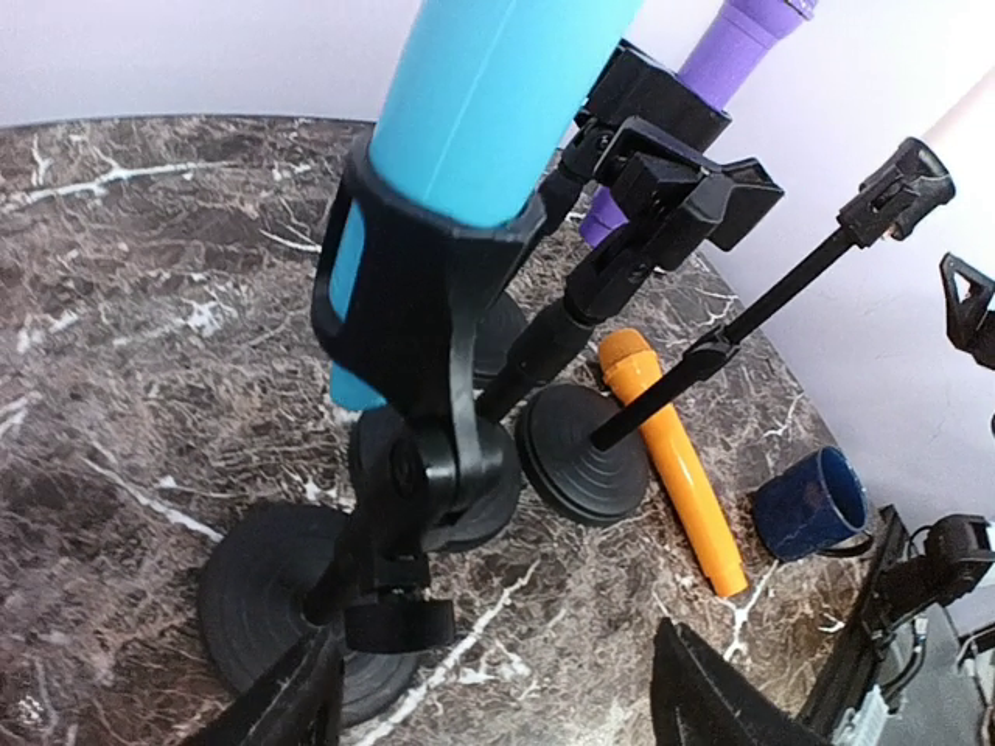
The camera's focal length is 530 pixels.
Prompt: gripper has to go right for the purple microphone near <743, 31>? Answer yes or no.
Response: Yes.

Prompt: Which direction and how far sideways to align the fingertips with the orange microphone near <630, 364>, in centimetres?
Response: Right 11 cm.

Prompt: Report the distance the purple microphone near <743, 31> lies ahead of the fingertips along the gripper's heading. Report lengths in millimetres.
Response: ~212 mm.

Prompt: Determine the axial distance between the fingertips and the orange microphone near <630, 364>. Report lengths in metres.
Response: ~0.32 m.

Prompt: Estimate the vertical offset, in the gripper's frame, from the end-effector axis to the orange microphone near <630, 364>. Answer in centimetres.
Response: Down 7 cm.

